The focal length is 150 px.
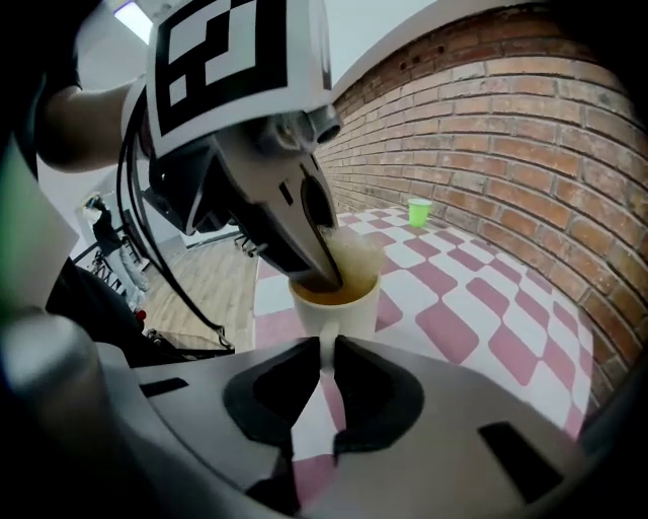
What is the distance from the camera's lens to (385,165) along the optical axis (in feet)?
2.240

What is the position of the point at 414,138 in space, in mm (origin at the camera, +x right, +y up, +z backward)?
(355, 484, -461)

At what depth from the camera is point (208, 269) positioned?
195.5 centimetres

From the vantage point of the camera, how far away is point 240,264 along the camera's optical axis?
6.502 feet

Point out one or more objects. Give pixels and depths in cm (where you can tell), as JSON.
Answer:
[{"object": "green cup", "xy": [417, 212], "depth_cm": 42.5}, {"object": "cream cup", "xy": [334, 310], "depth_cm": 10.3}, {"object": "brick wall", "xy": [527, 123]}]

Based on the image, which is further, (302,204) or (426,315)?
(426,315)

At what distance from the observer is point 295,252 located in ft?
0.334

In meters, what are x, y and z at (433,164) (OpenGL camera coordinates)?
(0.392, 0.345, -0.431)

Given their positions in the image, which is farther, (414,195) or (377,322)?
(414,195)

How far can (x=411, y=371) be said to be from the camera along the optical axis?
0.141 feet

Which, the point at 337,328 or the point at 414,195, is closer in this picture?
the point at 337,328

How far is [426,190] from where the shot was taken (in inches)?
19.68

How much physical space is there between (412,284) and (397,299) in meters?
0.050

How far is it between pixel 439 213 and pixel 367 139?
2.041 ft

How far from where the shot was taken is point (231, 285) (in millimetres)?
1599

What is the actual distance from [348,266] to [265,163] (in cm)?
9.8

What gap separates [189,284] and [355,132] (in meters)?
2.499

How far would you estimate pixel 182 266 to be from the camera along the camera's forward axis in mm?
2143
